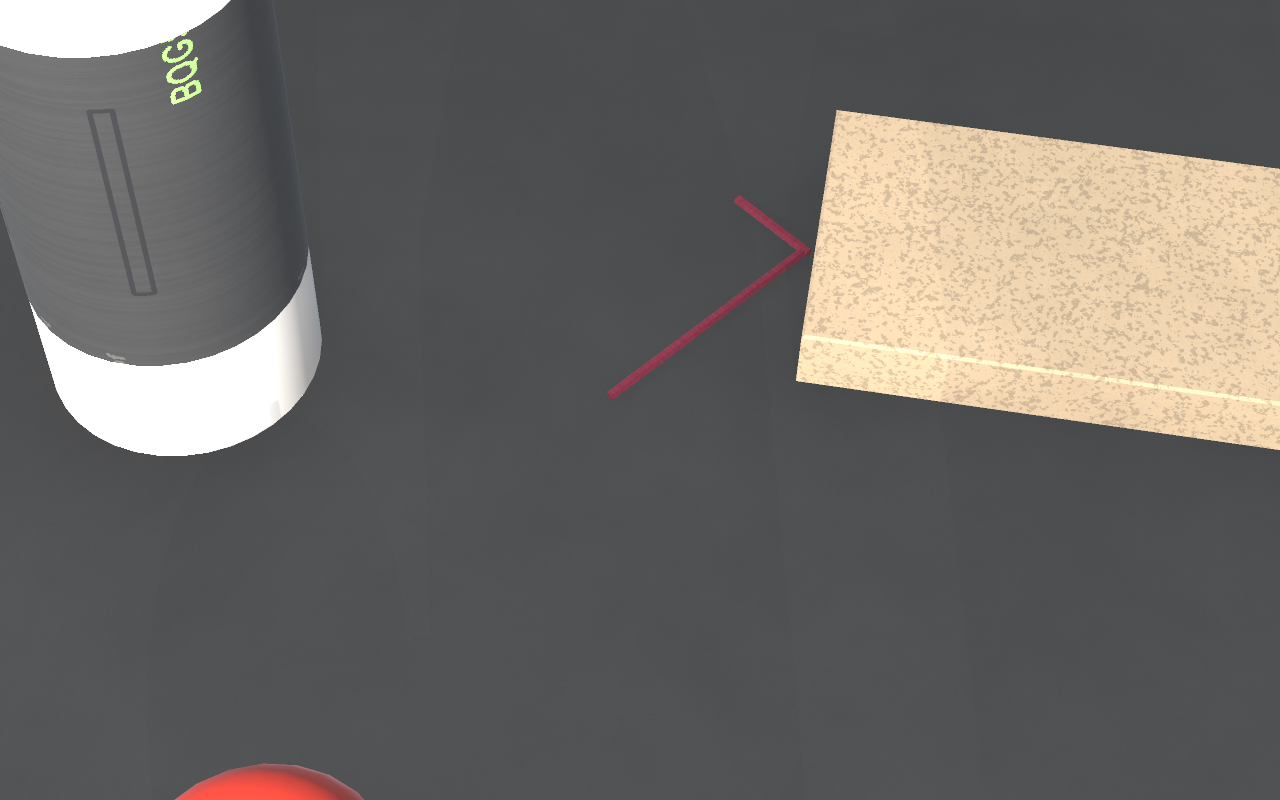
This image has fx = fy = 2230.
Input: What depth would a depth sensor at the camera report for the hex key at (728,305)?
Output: About 64.3 cm
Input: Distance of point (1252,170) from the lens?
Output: About 65.5 cm
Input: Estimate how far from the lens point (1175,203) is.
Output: About 64.7 cm
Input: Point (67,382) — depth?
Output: About 60.1 cm
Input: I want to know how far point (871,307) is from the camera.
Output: About 62.0 cm
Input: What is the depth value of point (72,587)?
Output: About 58.4 cm
